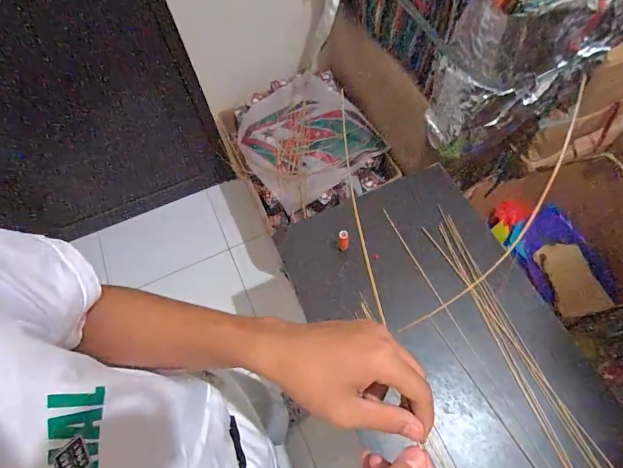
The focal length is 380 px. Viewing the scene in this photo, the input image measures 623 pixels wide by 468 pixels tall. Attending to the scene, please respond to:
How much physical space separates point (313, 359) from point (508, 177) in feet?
4.066

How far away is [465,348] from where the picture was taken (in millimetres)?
662

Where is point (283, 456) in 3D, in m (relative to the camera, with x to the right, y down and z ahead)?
(-0.086, 0.678, 1.171)

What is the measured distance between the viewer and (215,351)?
32.1 cm

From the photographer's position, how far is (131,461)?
25.4 cm

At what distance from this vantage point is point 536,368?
0.654 metres

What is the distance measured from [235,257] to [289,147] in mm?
639

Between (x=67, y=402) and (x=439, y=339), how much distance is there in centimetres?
58.7

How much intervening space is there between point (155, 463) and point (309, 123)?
110.7 centimetres

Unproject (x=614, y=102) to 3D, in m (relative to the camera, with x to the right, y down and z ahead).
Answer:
(0.843, -0.365, 1.068)

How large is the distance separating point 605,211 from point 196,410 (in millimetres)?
1446

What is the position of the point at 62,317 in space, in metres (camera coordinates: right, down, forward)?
(-0.202, 0.068, 0.311)

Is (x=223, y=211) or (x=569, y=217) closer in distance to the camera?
(x=569, y=217)

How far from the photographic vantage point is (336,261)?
85.0 centimetres

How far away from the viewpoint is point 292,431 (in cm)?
121.1

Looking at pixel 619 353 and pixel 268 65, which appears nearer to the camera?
pixel 619 353

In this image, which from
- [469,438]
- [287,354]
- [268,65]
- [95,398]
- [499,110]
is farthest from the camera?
[268,65]

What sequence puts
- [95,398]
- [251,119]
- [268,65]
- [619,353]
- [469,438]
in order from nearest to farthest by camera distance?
1. [95,398]
2. [469,438]
3. [619,353]
4. [251,119]
5. [268,65]

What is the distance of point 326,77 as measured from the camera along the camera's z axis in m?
1.307

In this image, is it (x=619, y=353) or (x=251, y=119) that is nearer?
(x=619, y=353)

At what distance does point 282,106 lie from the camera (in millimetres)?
1281

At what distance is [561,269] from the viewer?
1.259 metres

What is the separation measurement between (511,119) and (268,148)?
0.689 meters
